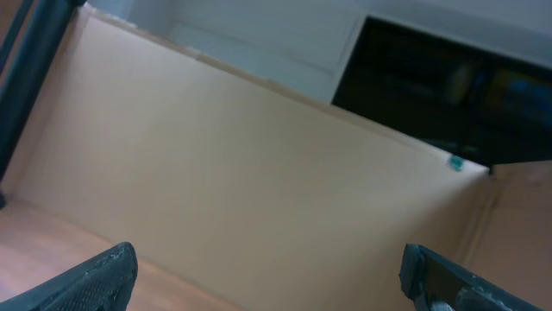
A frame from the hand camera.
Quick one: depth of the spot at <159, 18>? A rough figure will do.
265 centimetres
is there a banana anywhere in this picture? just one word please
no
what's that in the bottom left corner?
it looks like a black gripper finger poking into view.
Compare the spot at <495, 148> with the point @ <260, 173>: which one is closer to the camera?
the point @ <260, 173>
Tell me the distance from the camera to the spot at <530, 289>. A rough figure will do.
65 centimetres
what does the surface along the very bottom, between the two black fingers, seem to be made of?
it looks like wood or a wood-look laminate.
